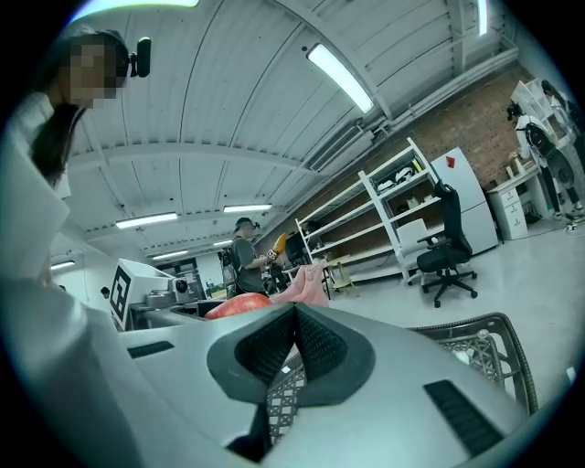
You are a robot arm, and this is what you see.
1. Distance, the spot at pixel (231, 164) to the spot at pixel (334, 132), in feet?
6.1 ft.
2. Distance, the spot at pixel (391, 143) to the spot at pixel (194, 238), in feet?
20.2 ft.
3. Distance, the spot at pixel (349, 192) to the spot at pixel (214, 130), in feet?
8.2 ft.
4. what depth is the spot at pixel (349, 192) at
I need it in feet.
8.4 ft.
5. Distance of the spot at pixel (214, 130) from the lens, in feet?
4.7 ft.
